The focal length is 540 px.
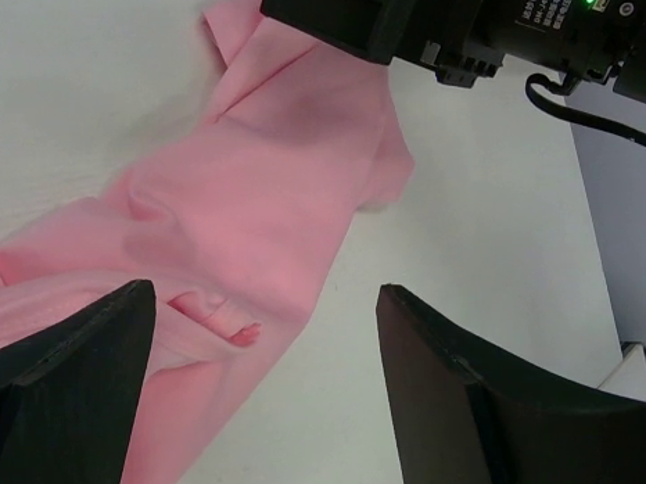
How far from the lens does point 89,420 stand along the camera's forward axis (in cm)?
10.0

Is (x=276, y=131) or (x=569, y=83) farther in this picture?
(x=276, y=131)

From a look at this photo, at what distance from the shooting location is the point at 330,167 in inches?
12.69

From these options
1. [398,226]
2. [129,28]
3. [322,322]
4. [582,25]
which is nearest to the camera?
[582,25]

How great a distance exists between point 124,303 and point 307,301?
0.203 metres

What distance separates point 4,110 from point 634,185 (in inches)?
25.56

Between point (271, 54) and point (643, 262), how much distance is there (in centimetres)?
55.5

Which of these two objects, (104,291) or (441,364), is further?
(104,291)

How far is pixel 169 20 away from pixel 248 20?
0.045 meters

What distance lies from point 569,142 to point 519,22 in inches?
17.10

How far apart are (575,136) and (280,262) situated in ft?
1.642

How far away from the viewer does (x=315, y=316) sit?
1.159ft

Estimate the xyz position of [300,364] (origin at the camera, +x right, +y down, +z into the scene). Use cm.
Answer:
(-1.5, 7.6, 34.1)

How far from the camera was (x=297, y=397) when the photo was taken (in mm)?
338

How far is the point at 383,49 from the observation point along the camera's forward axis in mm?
221

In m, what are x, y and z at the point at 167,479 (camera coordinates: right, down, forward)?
(-0.070, 0.106, 0.238)

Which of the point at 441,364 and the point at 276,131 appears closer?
the point at 441,364

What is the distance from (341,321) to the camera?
368mm

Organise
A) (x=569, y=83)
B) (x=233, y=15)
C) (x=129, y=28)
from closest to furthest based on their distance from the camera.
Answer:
(x=569, y=83)
(x=129, y=28)
(x=233, y=15)

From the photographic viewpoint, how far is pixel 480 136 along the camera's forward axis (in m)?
0.500

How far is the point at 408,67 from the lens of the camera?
1.445 feet

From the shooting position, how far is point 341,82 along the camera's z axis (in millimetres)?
331

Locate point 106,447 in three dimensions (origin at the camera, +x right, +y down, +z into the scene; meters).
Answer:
(-0.045, 0.043, 0.110)
